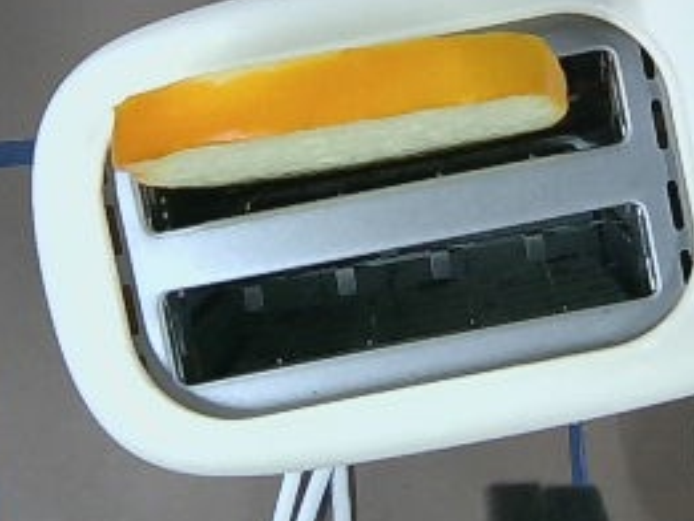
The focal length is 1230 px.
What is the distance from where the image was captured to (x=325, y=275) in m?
0.360

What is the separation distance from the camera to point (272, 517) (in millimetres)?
524

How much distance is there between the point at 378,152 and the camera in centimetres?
31.9

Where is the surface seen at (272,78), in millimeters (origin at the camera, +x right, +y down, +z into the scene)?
(-15, -36, 246)

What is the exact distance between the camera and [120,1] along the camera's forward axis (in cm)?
47.9

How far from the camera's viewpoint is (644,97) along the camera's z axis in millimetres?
318

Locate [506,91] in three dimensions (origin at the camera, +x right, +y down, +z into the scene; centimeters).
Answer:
(3.3, -3.5, 25.4)

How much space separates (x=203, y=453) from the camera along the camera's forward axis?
34.1 centimetres

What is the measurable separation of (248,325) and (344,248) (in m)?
0.038

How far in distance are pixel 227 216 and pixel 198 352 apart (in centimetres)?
3.8

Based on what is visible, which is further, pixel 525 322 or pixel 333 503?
pixel 333 503

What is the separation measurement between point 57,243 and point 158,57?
0.056 m

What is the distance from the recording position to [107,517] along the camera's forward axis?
530 mm

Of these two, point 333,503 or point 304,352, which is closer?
point 304,352

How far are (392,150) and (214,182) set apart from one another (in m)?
0.050

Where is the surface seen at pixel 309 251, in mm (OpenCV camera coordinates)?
(-10, -3, 332)

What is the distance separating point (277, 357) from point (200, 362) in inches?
0.81

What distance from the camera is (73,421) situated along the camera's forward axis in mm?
522

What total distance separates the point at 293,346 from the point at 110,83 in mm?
87

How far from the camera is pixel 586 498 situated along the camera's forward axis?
6.14 inches
